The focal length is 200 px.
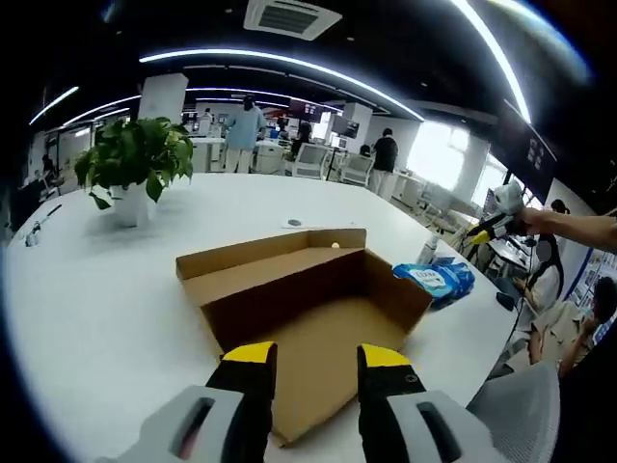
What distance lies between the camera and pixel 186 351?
203mm

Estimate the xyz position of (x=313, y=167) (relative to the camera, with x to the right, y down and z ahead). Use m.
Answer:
(-0.051, -1.158, 2.636)

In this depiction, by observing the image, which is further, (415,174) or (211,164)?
(415,174)

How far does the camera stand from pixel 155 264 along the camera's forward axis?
306mm

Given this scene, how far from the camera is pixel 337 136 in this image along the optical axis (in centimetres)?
327.1

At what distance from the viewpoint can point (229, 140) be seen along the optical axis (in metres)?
2.19

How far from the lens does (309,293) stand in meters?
0.32

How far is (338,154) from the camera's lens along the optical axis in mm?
3420

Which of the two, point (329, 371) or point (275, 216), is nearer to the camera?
point (329, 371)

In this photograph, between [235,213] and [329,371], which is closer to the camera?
[329,371]

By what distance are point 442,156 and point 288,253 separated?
4948 millimetres

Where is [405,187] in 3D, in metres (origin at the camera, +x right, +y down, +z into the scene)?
(1.934, -1.404, 4.026)

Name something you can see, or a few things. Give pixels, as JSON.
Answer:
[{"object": "white table", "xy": [96, 280]}]

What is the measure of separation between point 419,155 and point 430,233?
4512mm

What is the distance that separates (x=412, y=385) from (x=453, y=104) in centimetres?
480.4

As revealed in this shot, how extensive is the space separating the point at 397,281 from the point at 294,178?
88.4 cm

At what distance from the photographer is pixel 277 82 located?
4001 millimetres

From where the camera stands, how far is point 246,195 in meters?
0.69
